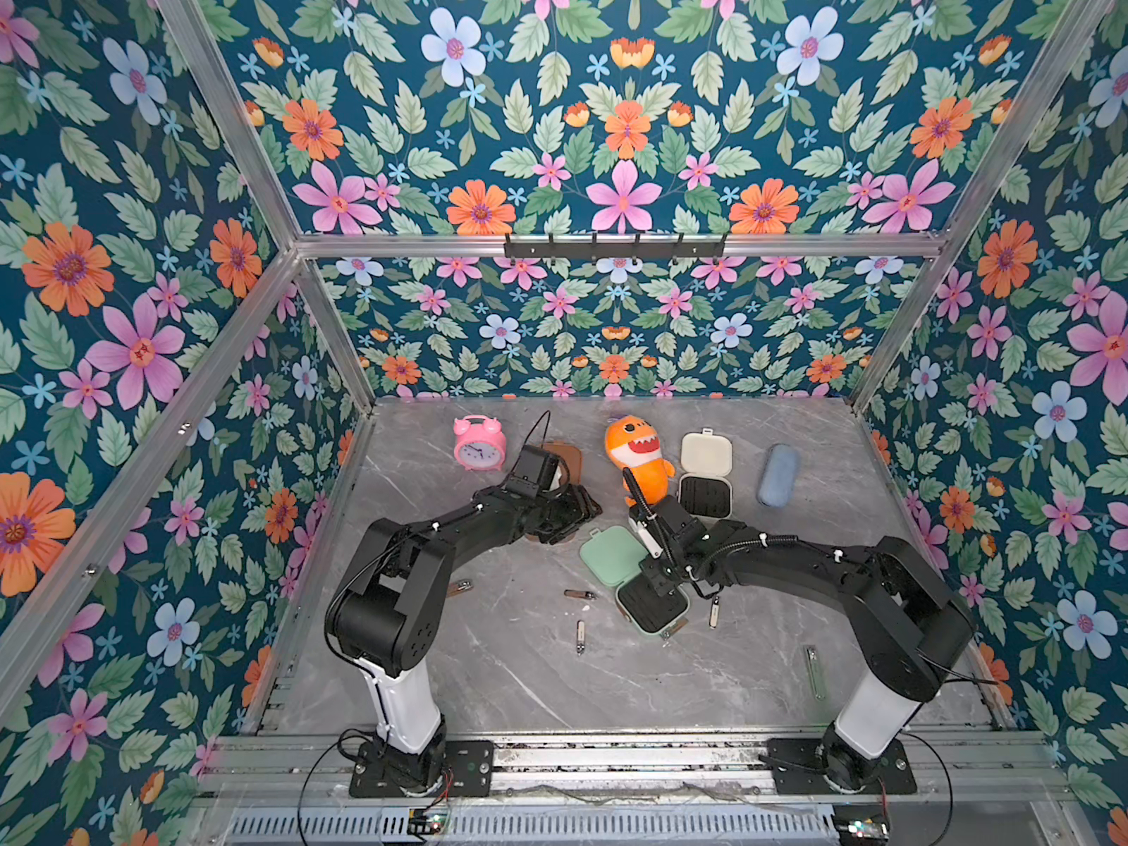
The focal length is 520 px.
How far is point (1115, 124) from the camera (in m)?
0.67
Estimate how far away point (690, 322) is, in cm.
110.8
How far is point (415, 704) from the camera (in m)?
0.60
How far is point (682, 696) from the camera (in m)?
0.82
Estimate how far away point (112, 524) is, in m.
0.57
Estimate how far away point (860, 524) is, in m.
1.02
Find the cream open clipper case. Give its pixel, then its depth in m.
(706, 456), 1.113 m
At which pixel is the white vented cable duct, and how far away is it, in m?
(245, 826), 0.714 m
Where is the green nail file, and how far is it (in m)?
(814, 667), 0.837 m
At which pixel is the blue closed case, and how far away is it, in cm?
(781, 464), 108.8 cm
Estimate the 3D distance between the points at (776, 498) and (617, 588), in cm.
37.5
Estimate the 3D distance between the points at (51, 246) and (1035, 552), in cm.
134.2
